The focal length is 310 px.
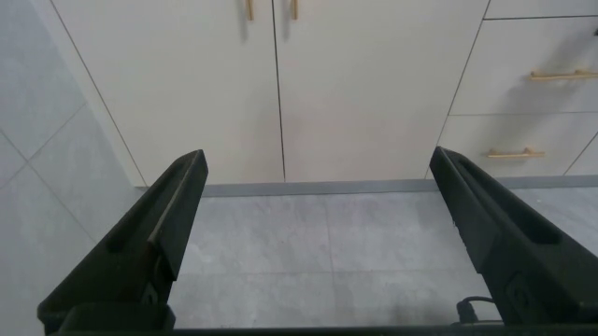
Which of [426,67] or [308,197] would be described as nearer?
[426,67]

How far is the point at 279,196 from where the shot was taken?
1096mm

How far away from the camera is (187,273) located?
879mm

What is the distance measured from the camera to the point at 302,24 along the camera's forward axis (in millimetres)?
599

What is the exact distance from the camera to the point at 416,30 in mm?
607

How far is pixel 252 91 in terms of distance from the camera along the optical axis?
709 millimetres

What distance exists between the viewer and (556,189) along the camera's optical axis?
3.368 feet

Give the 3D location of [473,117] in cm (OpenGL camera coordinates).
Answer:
(44.0, 13.2, -76.0)

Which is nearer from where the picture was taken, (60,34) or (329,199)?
(60,34)

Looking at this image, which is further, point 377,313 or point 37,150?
point 377,313

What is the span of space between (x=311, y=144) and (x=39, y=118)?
592mm

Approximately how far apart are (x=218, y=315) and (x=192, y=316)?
0.217 ft

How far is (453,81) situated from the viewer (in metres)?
0.689

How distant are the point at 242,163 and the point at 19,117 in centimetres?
49.0

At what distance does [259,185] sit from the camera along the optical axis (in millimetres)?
1055

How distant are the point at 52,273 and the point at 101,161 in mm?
283

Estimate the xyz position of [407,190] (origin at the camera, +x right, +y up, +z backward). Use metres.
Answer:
(0.384, -0.073, -1.063)
